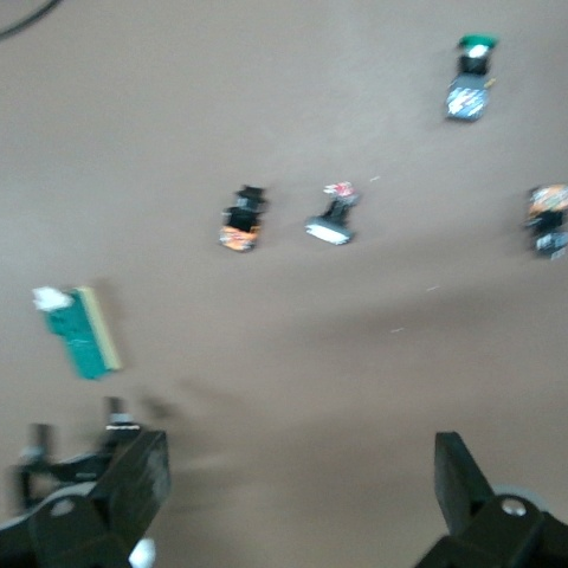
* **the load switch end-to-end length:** 12.2 cm
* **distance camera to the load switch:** 59.3 cm
